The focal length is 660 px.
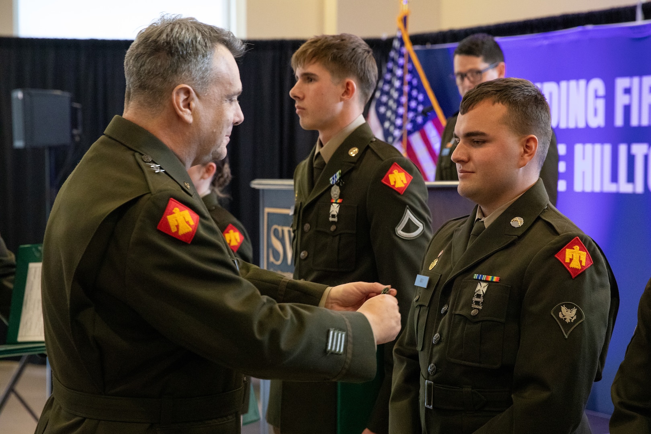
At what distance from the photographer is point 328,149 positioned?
2445 mm

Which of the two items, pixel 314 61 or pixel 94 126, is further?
pixel 94 126

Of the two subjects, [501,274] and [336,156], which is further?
[336,156]

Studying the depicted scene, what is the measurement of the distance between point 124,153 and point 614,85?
11.3ft

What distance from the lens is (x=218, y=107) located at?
143 cm

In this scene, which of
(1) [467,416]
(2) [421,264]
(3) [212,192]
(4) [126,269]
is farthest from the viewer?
(3) [212,192]

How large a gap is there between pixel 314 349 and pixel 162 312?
29 centimetres

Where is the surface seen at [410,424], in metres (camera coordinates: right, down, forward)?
(0.23, 0.56, 1.79)

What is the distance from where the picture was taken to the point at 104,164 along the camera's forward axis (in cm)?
131

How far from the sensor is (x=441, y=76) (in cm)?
504

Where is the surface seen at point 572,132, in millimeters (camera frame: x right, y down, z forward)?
(1551, -534, 4141)

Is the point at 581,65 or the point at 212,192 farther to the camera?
the point at 581,65

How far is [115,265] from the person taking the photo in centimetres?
121

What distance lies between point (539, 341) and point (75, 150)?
5384 millimetres

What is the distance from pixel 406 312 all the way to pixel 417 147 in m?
3.23

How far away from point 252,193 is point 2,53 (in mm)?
2538

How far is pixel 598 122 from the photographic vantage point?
158 inches

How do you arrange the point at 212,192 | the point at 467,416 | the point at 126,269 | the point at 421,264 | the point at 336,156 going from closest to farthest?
the point at 126,269 → the point at 467,416 → the point at 421,264 → the point at 336,156 → the point at 212,192

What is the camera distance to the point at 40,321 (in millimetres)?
2488

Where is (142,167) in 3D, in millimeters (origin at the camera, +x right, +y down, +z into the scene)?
(-359, -96, 1291)

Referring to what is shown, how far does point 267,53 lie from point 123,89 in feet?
4.52

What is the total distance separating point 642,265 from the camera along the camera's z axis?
382 centimetres

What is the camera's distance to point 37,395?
505cm
